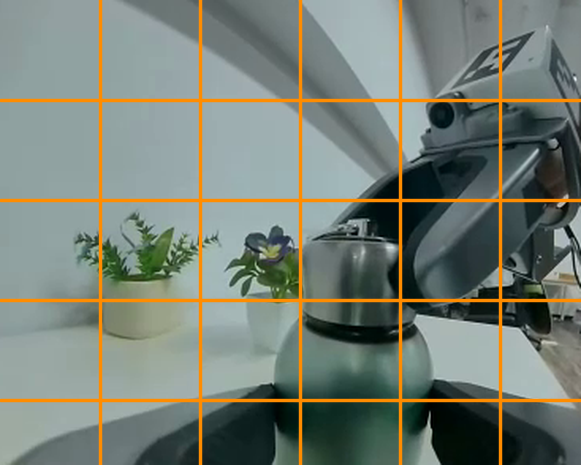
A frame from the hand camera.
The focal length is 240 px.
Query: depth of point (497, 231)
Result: 6.7 centimetres
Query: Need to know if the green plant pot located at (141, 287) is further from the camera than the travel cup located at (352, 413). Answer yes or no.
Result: yes
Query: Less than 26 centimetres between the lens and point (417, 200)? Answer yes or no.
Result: yes
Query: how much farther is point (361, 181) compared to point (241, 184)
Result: 52.8 centimetres
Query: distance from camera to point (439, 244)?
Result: 6.9 centimetres
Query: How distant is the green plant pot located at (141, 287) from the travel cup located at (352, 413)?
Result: 34.7 centimetres
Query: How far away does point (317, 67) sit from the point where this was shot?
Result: 71.1 centimetres
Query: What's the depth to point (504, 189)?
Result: 6.9 centimetres
